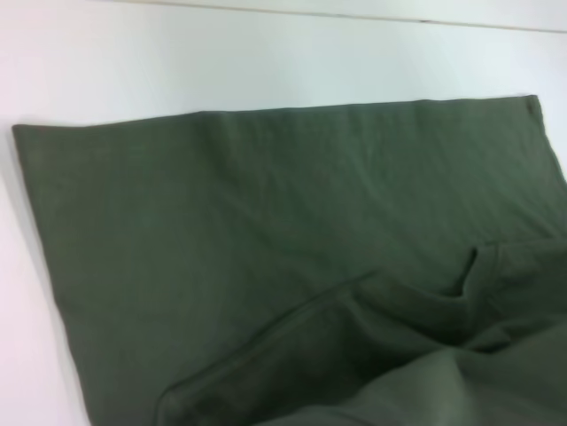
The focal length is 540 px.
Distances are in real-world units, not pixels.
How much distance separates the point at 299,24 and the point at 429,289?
0.811 ft

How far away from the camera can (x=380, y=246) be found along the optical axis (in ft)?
1.389

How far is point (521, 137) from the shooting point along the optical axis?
1.835 feet

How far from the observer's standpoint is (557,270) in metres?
0.506

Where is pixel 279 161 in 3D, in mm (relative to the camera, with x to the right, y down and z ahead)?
(2, -41, 406)

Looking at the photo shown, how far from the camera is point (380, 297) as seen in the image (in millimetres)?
404

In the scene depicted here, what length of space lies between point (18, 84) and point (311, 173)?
0.208m

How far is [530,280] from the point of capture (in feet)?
1.597

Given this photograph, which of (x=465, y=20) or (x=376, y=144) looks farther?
(x=465, y=20)

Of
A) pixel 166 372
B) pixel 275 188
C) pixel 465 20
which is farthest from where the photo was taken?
pixel 465 20

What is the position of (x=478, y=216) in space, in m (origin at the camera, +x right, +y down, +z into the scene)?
(0.179, 0.000, 0.484)

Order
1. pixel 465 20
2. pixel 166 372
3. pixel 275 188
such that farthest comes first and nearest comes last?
1. pixel 465 20
2. pixel 275 188
3. pixel 166 372

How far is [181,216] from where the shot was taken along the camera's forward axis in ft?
1.158

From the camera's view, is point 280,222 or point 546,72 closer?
point 280,222

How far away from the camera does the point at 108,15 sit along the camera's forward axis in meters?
0.380

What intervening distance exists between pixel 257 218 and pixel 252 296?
0.190 ft

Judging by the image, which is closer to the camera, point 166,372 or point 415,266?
point 166,372

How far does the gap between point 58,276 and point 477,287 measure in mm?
327

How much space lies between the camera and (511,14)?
63.6cm

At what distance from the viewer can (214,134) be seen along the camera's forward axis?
15.26 inches

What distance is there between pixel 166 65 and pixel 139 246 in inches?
5.42

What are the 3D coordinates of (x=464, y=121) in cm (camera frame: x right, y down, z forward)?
(18.1, -9.1, 52.5)

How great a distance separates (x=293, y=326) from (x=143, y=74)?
202 mm
